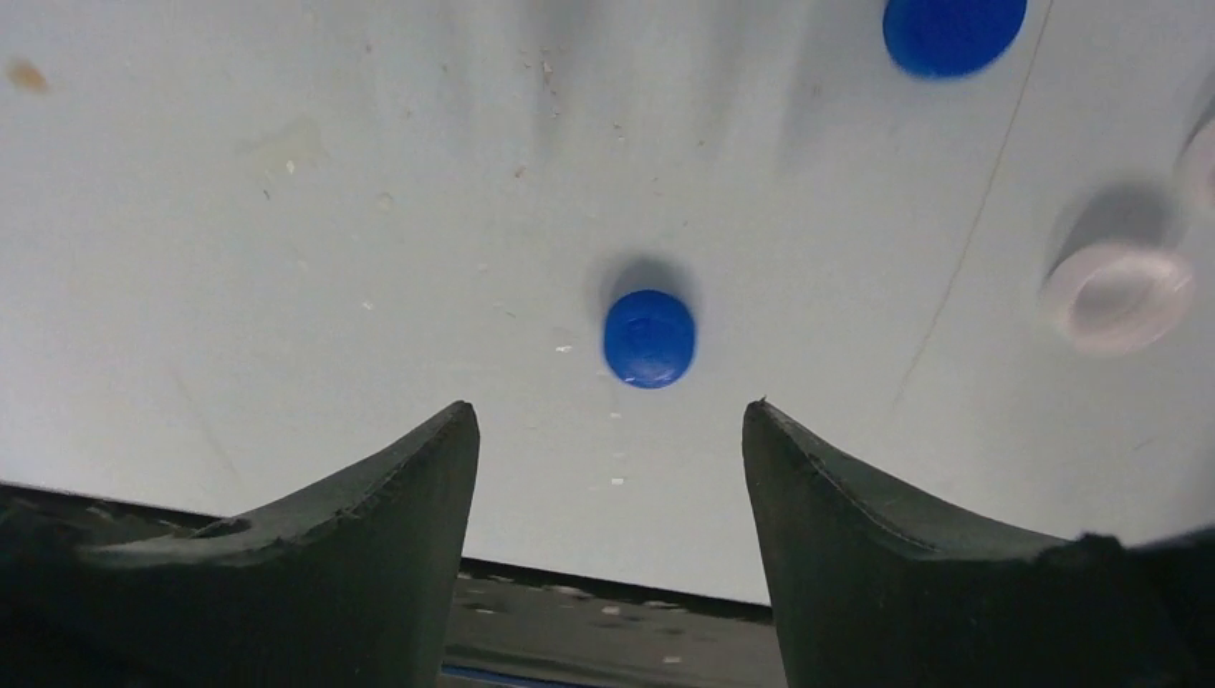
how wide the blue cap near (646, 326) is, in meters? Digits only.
0.028
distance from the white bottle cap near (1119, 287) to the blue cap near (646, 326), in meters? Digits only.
0.139
